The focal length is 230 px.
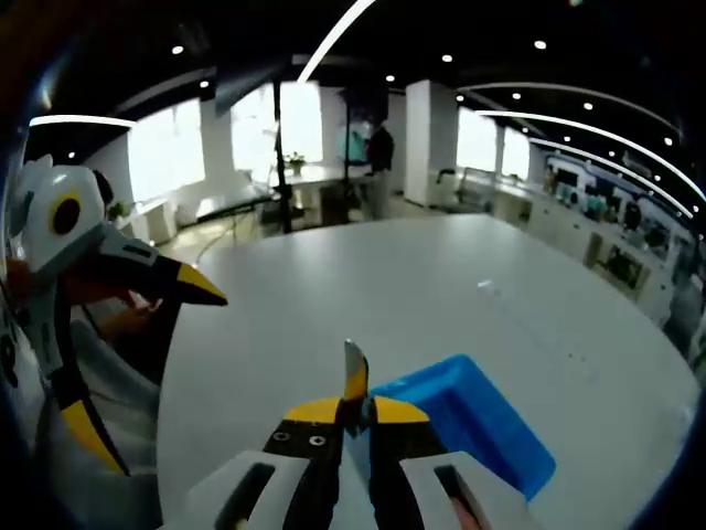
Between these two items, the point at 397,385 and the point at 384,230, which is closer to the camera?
the point at 397,385

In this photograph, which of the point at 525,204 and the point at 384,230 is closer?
the point at 384,230

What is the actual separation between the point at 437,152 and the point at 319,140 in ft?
6.367

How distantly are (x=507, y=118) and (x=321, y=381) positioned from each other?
571.1 cm

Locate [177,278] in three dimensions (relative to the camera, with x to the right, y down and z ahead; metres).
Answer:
(-0.137, -0.003, 0.141)

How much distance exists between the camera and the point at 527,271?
48.8 cm

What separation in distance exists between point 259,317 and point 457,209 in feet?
7.700

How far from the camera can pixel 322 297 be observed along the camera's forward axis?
1.310 feet

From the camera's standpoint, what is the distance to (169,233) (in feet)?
9.509

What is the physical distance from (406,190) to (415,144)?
2.664ft

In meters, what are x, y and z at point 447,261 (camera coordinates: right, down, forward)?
(0.215, -0.050, 0.519)

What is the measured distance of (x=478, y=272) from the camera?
1.567ft

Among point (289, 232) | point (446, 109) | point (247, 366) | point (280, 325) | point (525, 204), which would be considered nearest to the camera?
point (247, 366)

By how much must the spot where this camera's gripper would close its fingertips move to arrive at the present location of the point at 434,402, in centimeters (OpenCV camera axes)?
(8.2, 7.1, 9.9)

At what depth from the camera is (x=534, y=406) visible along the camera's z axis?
196mm

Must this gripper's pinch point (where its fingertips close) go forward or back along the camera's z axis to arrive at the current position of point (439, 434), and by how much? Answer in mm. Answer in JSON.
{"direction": "forward", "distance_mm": 66}

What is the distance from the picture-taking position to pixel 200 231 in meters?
3.033

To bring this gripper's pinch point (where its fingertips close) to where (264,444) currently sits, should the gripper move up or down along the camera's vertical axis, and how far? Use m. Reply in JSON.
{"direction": "down", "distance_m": 0.102}

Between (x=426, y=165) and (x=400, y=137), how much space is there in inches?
40.43

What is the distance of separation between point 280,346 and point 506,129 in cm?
558.1

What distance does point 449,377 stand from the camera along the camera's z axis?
22.9cm

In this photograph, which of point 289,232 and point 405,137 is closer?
point 289,232

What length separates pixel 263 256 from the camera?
54.2 cm

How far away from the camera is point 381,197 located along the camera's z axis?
7.053ft

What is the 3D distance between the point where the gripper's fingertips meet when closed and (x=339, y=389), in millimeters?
138

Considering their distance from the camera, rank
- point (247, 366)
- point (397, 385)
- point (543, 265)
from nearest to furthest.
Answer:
1. point (397, 385)
2. point (247, 366)
3. point (543, 265)

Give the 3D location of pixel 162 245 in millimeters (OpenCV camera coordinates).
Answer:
(-3035, -579, 2705)
